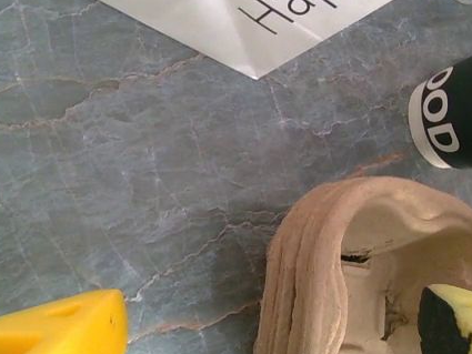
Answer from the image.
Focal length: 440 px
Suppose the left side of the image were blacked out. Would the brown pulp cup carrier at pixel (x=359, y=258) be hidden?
no
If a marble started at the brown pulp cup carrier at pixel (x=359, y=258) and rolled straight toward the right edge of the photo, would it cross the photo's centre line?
no
